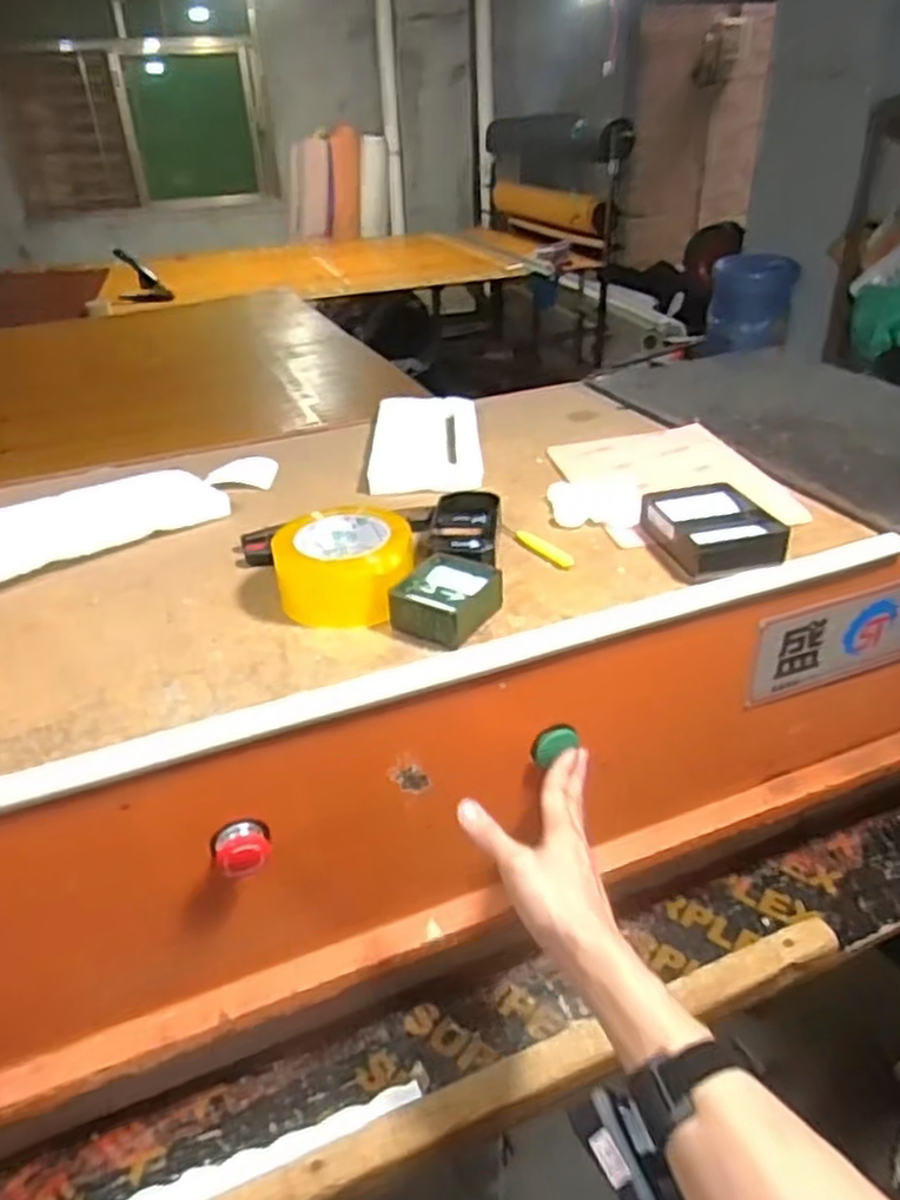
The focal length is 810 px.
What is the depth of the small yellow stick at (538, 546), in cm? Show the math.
Opposite edges: (502, 527), (573, 567)
Physical span ≈ 7.5 cm
Span in the image = sqrt((573 - 502)^2 + (567 - 527)^2) = 81 px
Depth = focal length * physical span / span in the image = 810 * 7.5 / 81 = 75.0 cm
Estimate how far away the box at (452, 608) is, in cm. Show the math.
Opposite edges: (388, 602), (503, 602)
Physical span ≈ 9.2 cm
Span in the image = 503 - 388 = 115 px
Depth = focal length * physical span / span in the image = 810 * 9.2 / 115 = 64.8 cm
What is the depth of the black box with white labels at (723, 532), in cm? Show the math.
Opposite edges: (648, 542), (782, 523)
Physical span ≈ 12.1 cm
Span in the image = sqrt((782 - 648)^2 + (542 - 523)^2) = 135 px
Depth = focal length * physical span / span in the image = 810 * 12.1 / 135 = 72.6 cm
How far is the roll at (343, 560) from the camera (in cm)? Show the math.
Opposite edges: (273, 565), (415, 565)
Physical span ≈ 11.9 cm
Span in the image = 415 - 273 = 142 px
Depth = focal length * physical span / span in the image = 810 * 11.9 / 142 = 67.9 cm
